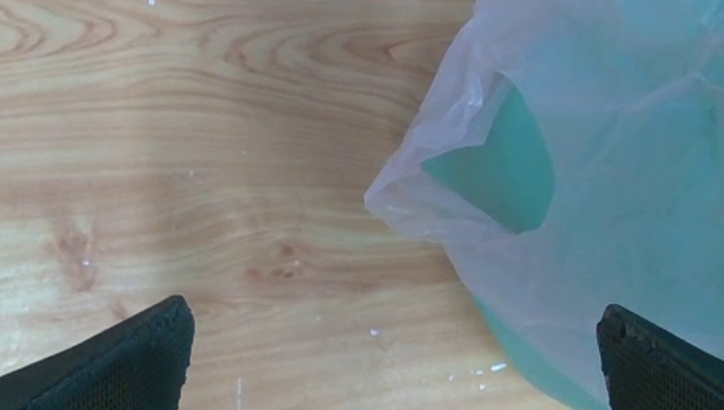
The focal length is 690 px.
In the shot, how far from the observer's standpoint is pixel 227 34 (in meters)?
0.319

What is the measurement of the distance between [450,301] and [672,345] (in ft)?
0.768

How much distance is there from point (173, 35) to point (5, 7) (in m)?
0.068

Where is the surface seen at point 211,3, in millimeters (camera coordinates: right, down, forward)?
(-68, -91, 317)

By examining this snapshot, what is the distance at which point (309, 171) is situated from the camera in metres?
0.327

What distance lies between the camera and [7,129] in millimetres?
293

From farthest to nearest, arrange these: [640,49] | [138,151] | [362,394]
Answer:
[362,394], [138,151], [640,49]

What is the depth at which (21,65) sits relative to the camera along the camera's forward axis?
296 millimetres

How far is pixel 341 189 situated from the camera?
0.330 m

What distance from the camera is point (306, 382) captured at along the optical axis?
0.323 m

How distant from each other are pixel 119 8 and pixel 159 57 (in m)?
0.026

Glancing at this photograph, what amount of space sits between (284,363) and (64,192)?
12.3cm

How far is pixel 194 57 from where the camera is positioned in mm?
315

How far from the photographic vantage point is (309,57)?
32.8 centimetres

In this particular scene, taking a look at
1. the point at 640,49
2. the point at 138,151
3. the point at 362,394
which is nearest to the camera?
the point at 640,49

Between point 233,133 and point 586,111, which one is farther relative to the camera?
point 233,133

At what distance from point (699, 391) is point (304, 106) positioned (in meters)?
0.254

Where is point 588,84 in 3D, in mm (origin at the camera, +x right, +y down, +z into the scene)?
(49, -26, 146)

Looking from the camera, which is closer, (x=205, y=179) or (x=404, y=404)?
(x=205, y=179)

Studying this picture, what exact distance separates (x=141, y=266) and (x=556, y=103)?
21.2 cm

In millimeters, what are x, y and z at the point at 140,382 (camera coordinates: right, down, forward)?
(-39, 31, 120)

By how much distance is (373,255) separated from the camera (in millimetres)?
333
